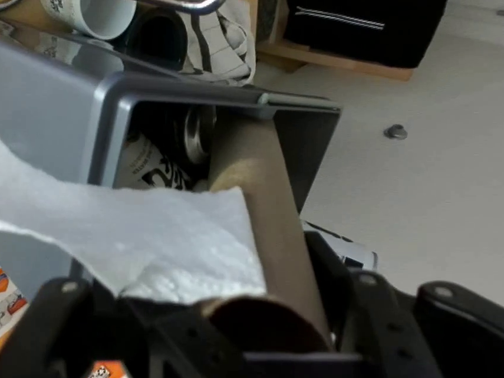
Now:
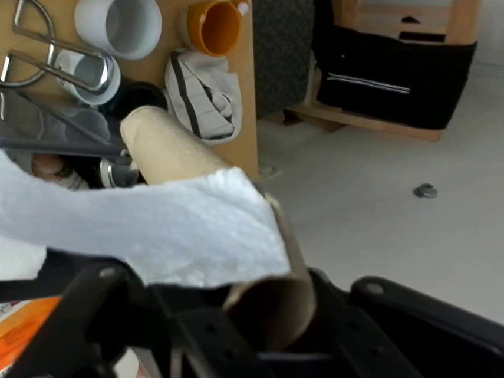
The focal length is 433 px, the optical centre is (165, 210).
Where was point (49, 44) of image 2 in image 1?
out of view
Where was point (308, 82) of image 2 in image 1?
[274, 18]
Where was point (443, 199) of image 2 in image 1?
[413, 141]
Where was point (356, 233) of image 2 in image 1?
[337, 180]
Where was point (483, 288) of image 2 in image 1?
[468, 229]
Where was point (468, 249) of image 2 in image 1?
[446, 190]
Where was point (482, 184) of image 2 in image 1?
[446, 124]
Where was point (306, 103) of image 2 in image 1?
[271, 41]
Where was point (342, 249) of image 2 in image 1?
[326, 198]
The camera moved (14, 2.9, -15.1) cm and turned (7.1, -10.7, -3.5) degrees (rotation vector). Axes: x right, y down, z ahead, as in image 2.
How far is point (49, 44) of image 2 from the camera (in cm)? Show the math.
Same point in image 1: out of view, so can't triangulate
Estimated depth ≈ 65.9 cm
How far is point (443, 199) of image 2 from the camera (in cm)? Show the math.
Same point in image 1: (413, 141)
Lens distortion: small
Corrected for the turn = (413, 141) rotated by (-7.1, 10.7, 3.5) degrees = (534, 209)
Shift in x = 534 - 443 = 91 px
Pixels from centre = 534 - 165 = 369 px
Depth = (focal length × move right - pixels from centre × move ahead) / shift = (433 × 14 - 369 × (-15.1)) / 91 = (6062 - (-5571.9)) / 91 = 11633.9 / 91 = 127.8 cm
